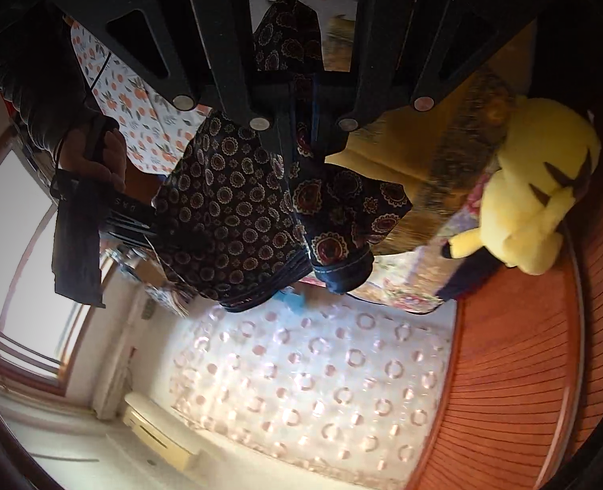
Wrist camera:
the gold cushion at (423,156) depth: 0.18 m
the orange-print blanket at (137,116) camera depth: 0.35 m
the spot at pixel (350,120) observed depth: 0.07 m
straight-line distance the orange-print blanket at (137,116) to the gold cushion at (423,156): 0.48 m
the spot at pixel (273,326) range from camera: 1.91 m
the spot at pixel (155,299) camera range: 1.88 m
